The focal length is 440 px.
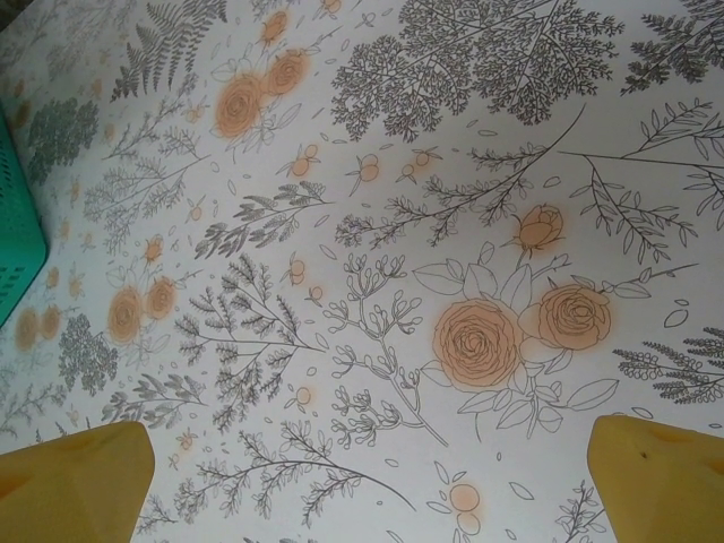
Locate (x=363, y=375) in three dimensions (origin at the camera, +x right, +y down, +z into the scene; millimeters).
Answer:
(-1, 51, 218)

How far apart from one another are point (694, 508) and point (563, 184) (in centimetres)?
14.3

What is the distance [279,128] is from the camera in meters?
0.272

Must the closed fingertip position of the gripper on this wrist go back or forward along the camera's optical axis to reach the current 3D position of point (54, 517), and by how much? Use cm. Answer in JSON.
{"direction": "back", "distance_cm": 2.7}

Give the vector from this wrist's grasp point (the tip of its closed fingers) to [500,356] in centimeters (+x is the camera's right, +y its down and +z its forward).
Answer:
(5.6, 0.1, 9.4)

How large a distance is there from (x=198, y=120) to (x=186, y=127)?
0.043 ft

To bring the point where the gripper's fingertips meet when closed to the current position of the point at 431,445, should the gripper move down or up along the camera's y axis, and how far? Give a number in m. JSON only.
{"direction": "down", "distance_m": 0.042}

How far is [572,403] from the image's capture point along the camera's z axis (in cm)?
17.1

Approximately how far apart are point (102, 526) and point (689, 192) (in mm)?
202

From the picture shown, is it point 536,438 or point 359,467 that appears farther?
point 359,467

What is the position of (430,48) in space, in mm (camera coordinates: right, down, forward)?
(34, -115, 227)

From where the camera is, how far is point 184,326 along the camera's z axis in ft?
0.946

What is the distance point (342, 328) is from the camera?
0.228m

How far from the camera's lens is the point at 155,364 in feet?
0.976

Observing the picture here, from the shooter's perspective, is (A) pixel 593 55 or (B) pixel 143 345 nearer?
(A) pixel 593 55

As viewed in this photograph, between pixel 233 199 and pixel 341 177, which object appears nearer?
pixel 341 177

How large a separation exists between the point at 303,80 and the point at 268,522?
25.2 cm

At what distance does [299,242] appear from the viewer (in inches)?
9.88

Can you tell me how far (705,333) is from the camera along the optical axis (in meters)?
0.154

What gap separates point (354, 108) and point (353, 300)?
0.353ft

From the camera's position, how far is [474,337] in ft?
0.636

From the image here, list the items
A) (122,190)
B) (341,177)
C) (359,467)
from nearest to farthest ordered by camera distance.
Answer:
(359,467)
(341,177)
(122,190)

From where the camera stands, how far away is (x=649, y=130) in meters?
0.171

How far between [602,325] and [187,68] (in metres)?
0.327

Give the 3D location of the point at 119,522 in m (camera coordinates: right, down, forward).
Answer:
(-0.047, 0.048, 0.083)

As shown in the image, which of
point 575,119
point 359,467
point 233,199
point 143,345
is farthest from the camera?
point 143,345

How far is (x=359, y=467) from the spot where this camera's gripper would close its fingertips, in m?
0.132
